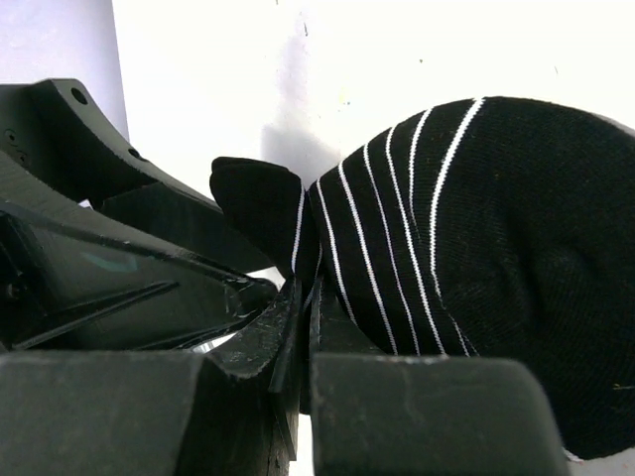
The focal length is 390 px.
point (489, 104) depth (centimetres) = 8
point (401, 64) depth (centimetres) = 10
farther-by point (146, 215) vs point (383, 20) (centimetres) = 6
viewer distance to point (366, 287) (centimetres) = 12
point (617, 230) distance to camera (centimetres) = 6
measured distance point (617, 230) to point (489, 104) (centimetres) = 3
